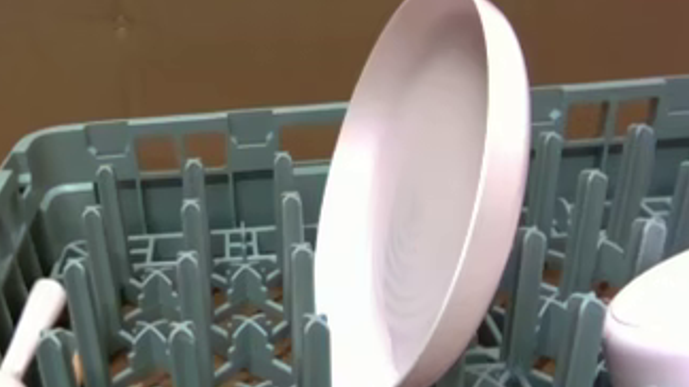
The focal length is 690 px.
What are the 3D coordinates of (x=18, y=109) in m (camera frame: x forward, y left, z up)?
(0.583, 0.295, 0.077)

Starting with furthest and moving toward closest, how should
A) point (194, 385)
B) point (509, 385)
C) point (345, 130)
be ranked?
point (345, 130) → point (509, 385) → point (194, 385)

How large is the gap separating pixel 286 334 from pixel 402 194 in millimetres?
107

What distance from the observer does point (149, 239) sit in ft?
1.51

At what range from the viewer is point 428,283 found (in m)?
0.31

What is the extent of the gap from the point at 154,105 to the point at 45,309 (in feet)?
0.89

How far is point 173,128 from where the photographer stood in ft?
1.45

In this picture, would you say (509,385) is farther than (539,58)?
No

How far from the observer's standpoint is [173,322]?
1.254ft

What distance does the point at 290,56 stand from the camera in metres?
0.59

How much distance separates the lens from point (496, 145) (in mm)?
227

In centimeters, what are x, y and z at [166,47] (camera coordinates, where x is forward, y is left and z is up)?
(57.4, 15.2, 12.5)

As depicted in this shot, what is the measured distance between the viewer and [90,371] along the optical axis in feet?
1.07

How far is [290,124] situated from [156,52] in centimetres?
19.1

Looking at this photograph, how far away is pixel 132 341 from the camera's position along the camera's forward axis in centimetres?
36.9

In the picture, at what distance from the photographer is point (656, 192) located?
52.1 cm

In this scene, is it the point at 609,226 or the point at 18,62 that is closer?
the point at 609,226

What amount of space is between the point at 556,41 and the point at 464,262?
1.417 ft

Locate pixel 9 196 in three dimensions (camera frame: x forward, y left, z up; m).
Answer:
(0.368, 0.191, -0.002)

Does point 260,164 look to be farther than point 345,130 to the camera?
Yes

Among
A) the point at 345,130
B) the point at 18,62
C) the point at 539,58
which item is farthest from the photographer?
the point at 539,58

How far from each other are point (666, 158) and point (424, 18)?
0.848 feet

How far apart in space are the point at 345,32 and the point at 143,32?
0.17 m
